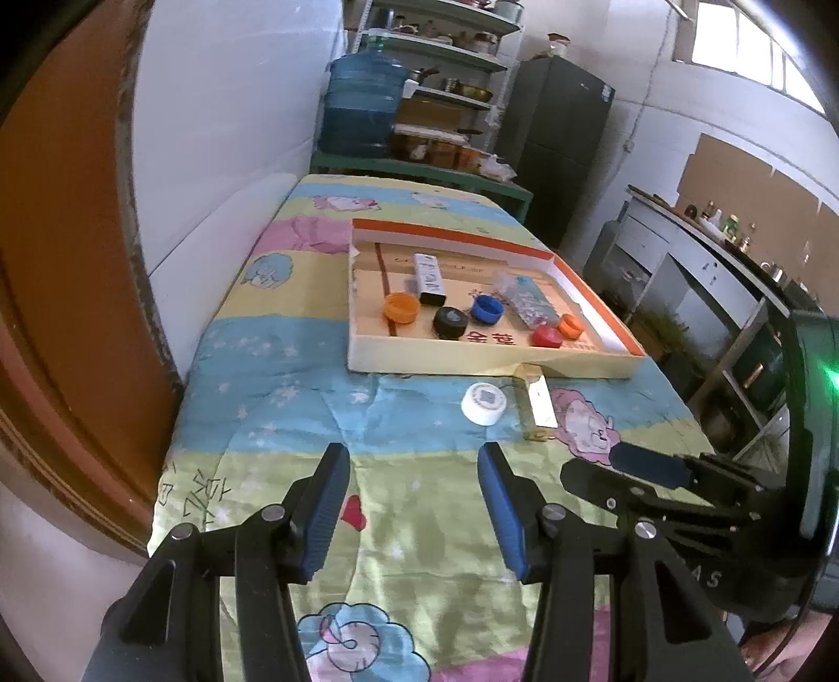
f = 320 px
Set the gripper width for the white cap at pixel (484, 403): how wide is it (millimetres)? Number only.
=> 29
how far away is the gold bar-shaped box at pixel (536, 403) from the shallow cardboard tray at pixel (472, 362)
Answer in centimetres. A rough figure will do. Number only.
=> 5
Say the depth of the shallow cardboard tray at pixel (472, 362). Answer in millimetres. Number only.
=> 232
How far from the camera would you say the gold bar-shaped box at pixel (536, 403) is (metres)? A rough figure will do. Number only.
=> 0.21
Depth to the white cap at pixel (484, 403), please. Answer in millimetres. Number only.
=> 210
